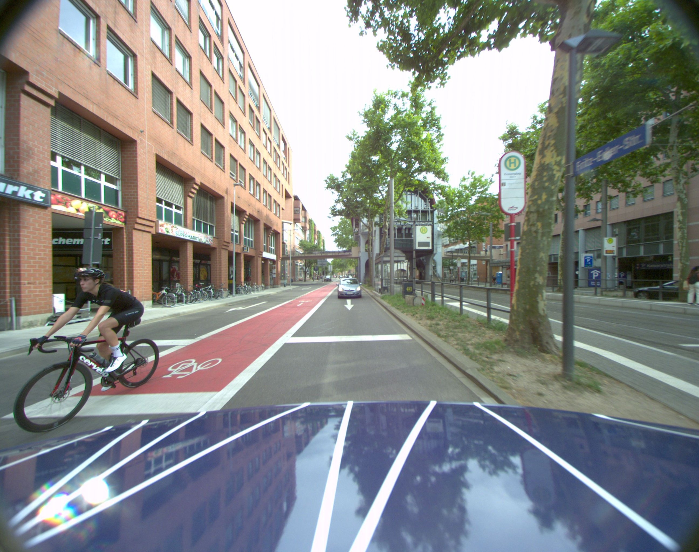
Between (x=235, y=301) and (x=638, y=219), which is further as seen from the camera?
(x=638, y=219)

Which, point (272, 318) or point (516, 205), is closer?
point (516, 205)

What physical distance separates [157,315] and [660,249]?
37333mm

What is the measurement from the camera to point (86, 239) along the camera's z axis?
866 cm

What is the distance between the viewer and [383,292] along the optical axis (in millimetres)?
18229

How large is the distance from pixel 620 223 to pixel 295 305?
3264 centimetres

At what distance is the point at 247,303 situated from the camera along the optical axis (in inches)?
654

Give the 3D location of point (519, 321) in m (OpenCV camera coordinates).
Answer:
(2.97, 0.75, 4.33)

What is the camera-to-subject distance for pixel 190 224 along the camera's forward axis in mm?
14972

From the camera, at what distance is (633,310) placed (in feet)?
35.4

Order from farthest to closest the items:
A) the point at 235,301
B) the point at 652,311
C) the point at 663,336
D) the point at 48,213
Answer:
the point at 235,301
the point at 652,311
the point at 48,213
the point at 663,336

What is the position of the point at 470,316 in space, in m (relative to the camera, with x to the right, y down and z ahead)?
(4.03, 1.28, 8.25)

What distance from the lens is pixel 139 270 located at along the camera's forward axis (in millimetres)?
11038

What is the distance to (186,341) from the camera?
6.70 metres

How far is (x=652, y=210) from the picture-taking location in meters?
21.7

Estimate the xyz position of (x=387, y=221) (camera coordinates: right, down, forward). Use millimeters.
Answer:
(3222, -5017, 21731)

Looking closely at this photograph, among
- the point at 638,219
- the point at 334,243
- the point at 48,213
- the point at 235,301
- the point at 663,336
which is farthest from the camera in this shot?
the point at 334,243

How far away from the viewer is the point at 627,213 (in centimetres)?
2375

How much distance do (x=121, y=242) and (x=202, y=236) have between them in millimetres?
5554

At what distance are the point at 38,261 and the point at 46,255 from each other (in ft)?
0.91

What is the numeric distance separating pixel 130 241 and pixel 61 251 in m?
2.90

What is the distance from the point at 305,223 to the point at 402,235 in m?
39.5

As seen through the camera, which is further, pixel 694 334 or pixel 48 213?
pixel 48 213
